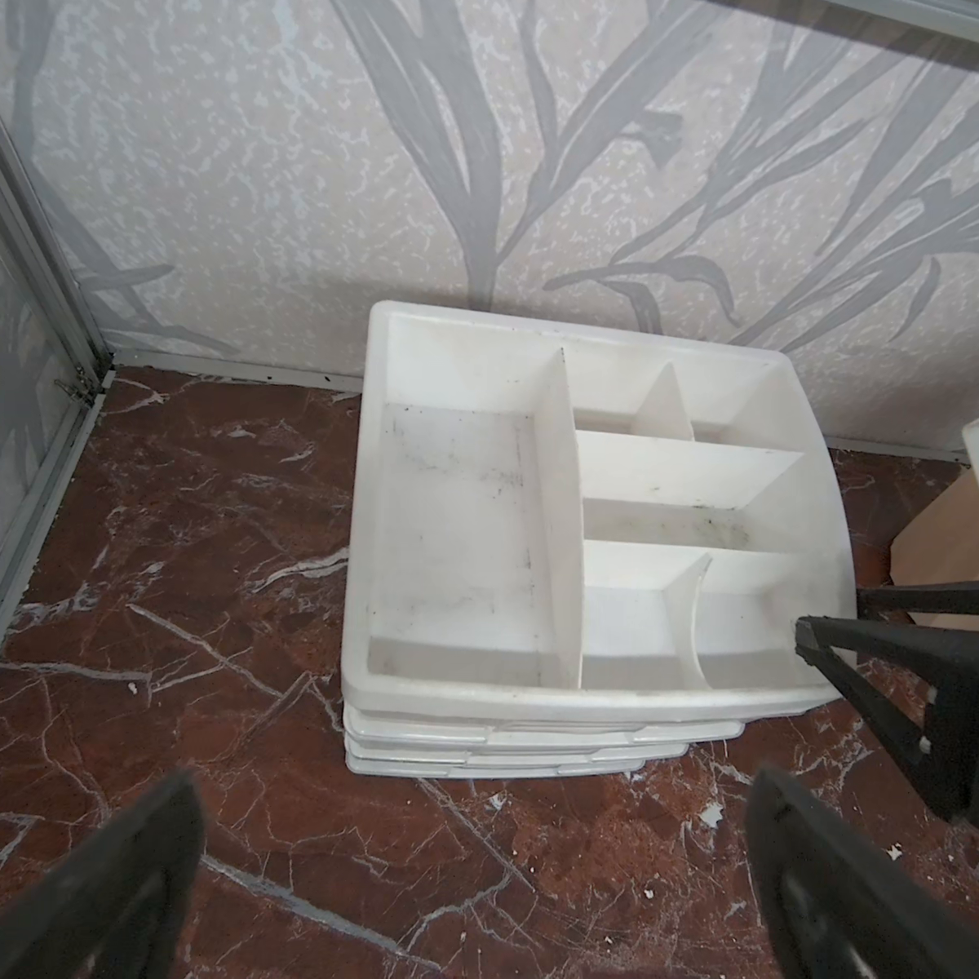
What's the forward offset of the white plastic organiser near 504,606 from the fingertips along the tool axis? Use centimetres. 15 centimeters
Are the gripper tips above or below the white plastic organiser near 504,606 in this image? Below
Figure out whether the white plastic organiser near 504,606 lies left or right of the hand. Right
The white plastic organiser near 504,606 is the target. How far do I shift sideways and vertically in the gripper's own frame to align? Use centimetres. Right: 2 centimeters; down: 8 centimeters
